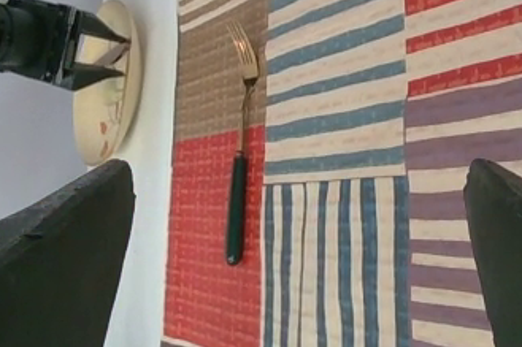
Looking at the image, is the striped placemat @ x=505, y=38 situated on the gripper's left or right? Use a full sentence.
To line up with the striped placemat @ x=505, y=38, the gripper must shift right.
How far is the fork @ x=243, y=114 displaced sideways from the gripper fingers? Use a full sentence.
The sideways correction needed to align the end effector with the fork @ x=243, y=114 is 4.6 centimeters to the left.
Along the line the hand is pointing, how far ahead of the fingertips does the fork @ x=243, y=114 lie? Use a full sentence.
The approach depth from the fingertips to the fork @ x=243, y=114 is about 22.6 centimeters.
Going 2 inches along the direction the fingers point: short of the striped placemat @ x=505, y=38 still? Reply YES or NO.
YES.
